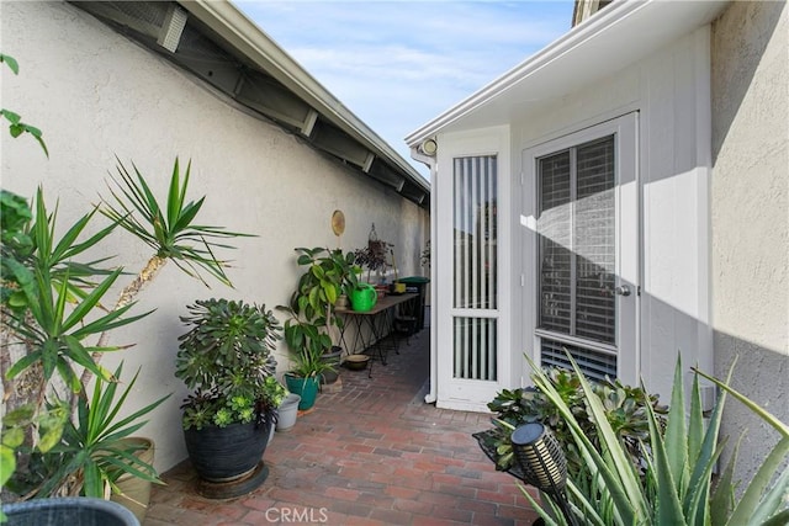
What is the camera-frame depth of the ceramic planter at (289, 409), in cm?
336.9
